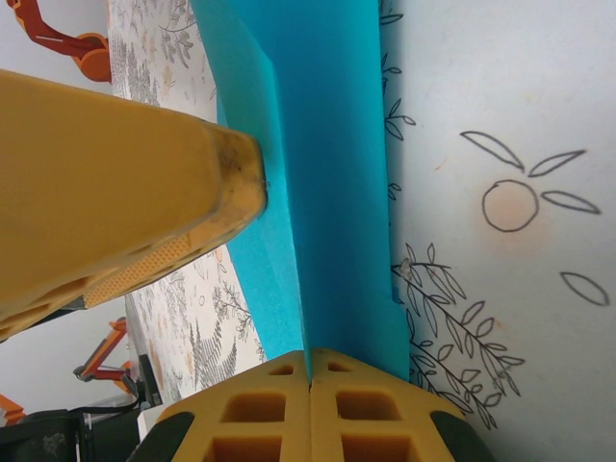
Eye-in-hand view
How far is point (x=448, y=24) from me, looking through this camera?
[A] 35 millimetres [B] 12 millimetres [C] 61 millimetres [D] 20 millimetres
C
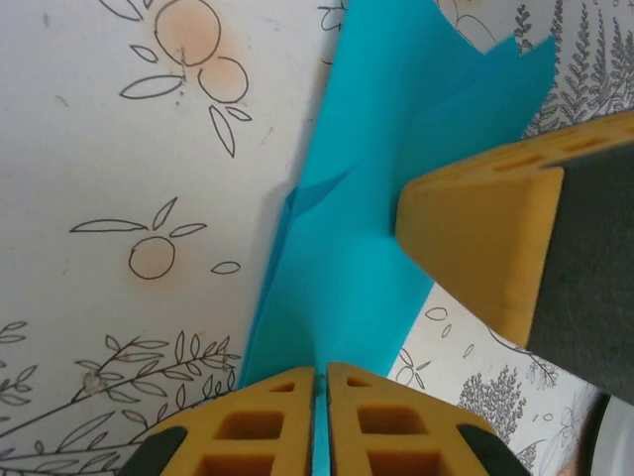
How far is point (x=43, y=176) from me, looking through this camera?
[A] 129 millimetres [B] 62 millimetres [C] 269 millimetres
B
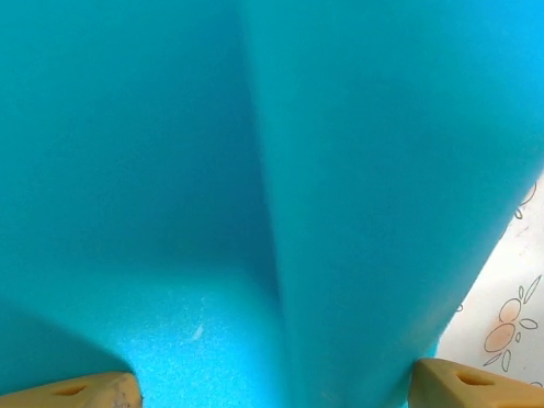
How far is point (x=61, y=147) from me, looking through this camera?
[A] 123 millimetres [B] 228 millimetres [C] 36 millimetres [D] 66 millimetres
D
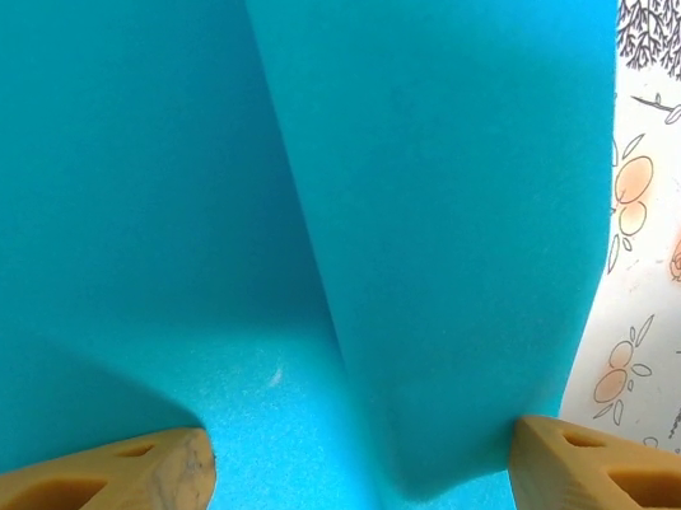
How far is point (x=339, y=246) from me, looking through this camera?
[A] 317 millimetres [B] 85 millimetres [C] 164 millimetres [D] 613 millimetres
B
